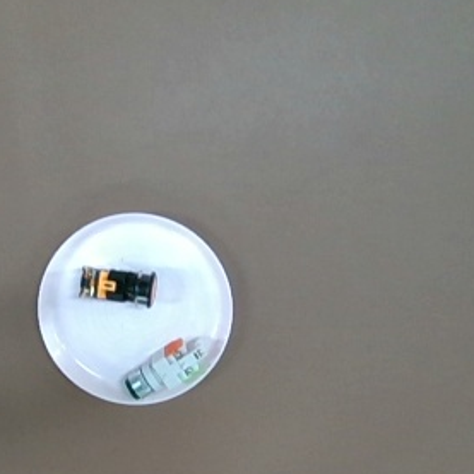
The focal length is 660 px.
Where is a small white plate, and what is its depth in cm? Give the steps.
Location: (98, 339)
Opposite edges: (38, 309), (231, 309)
Size in pixels = 231 - 38 = 193 px
Physical size: about 18.5 cm
Distance from the camera = focal length * physical size / size in pixels = 660 * 18.5 / 193 = 63.3 cm
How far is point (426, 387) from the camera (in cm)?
65.1
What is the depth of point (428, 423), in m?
0.658
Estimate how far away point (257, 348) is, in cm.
64.9
